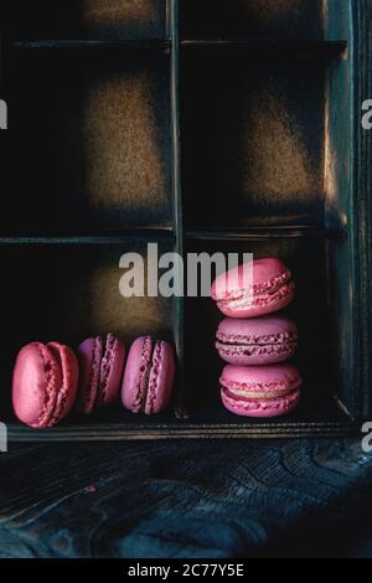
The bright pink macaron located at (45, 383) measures 5cm across.
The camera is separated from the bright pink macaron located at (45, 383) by 52cm.
